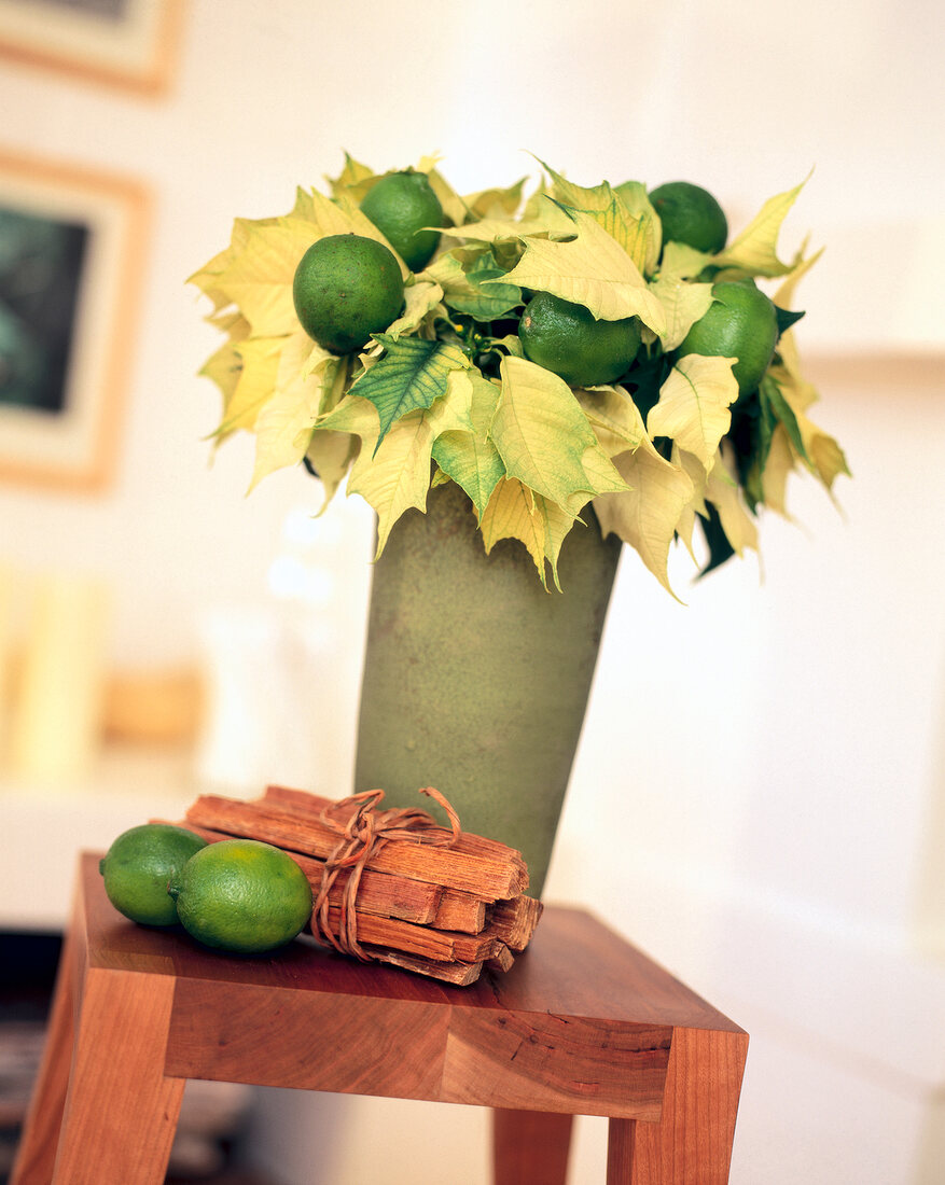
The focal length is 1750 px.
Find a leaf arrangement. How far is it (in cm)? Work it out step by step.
Pixel: (504, 393)
Opposite edges: (210, 318), (841, 450)
Span in the image = sqrt((841 - 210)^2 + (450 - 318)^2) = 645 px
Actual span ≈ 29.6 cm
Distance from the camera = focal length * actual span / span in the image = 1750 * 29.6 / 645 = 80.3 cm
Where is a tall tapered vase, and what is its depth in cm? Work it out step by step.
Pixel: (480, 673)
Opposite edges: (458, 488), (536, 893)
Span in the image = sqrt((536 - 458)^2 + (893 - 488)^2) = 412 px
Actual span ≈ 19.8 cm
Distance from the camera = focal length * actual span / span in the image = 1750 * 19.8 / 412 = 84.1 cm
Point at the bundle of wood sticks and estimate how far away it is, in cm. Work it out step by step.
Pixel: (390, 878)
Opposite edges: (198, 800), (529, 938)
Span in the image = sqrt((529 - 198)^2 + (938 - 800)^2) = 359 px
Actual span ≈ 15.8 cm
Distance from the camera = focal length * actual span / span in the image = 1750 * 15.8 / 359 = 77.0 cm
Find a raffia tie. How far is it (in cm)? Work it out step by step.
Pixel: (362, 852)
Opposite edges: (314, 933), (426, 785)
Span in the image = sqrt((426 - 314)^2 + (933 - 785)^2) = 186 px
Actual span ≈ 8.3 cm
Distance from the camera = focal length * actual span / span in the image = 1750 * 8.3 / 186 = 78.1 cm
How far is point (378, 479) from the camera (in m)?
0.783
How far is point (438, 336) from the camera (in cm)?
81.6
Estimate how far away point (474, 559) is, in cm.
82.8
